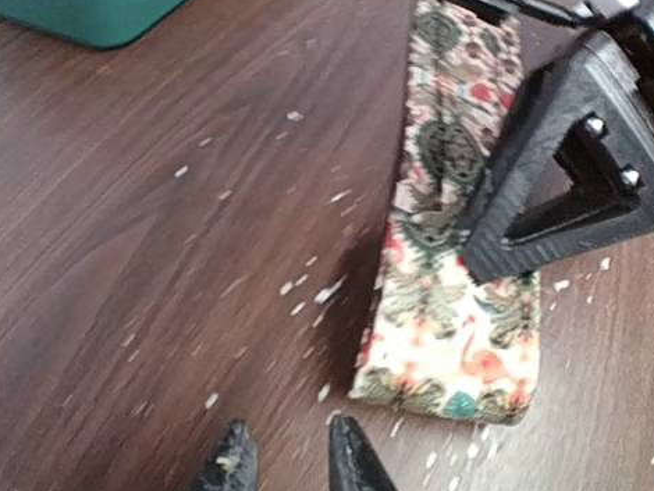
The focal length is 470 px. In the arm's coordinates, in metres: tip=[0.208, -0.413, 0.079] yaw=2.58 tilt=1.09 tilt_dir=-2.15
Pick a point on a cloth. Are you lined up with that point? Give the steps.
Cloth: pixel (451, 344)
Where the gripper would land if it went straight down: (285, 462)
Error right in the image ≈ 0.052 m
Error up in the image ≈ 0.032 m
Image right, in the arm's axes = (cos(yaw), sin(yaw)) = (cos(2.58), sin(2.58)) = (-0.846, 0.533)
Image up, in the arm's axes = (-sin(yaw), cos(yaw)) = (-0.533, -0.846)
Move = error right × image right + error up × image up = 0.052 × (-0.846, 0.533) + 0.032 × (-0.533, -0.846) = (-0.061, 0.001) m
New position = tip + move = (0.208, -0.413) + (-0.061, 0.001) = (0.147, -0.412) m
Distance to move = √((-0.061)² + 0.001²) = 0.061 m
Lined up (within 0.02 m)? 0.061 ≥ 0.02, so no
